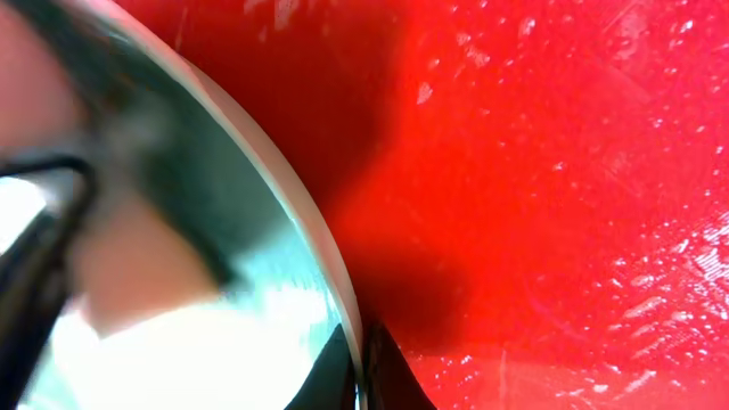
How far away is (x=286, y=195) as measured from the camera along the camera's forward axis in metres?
0.082

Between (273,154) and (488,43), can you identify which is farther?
(273,154)

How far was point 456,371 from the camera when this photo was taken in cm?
8.9

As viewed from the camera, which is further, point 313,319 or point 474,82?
point 313,319

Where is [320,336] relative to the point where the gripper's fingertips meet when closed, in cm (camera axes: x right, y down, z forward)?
(-1.0, -0.1, 0.0)

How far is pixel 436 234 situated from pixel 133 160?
7.2cm

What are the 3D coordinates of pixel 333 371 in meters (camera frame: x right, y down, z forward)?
(-0.005, 0.030, 0.067)

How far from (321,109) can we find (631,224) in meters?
0.062

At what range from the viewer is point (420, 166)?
74 mm

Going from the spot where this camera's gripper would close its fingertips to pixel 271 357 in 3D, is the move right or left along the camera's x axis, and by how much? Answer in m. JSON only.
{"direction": "left", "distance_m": 0.024}

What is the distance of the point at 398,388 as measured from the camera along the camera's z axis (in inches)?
2.40

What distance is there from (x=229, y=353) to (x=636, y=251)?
0.100 m

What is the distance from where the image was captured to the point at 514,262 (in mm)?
74

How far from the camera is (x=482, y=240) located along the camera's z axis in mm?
75

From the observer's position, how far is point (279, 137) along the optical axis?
0.276 ft

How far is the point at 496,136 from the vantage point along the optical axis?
0.067 metres

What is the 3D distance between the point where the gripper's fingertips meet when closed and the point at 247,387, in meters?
0.040

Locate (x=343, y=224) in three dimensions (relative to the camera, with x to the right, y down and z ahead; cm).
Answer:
(-0.4, 0.5, 8.6)

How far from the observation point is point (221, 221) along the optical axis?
3.55 inches

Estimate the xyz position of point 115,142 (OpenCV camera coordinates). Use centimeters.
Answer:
(-5.8, -1.4, 8.6)

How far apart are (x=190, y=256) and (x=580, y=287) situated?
90mm

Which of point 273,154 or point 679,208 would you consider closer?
point 679,208
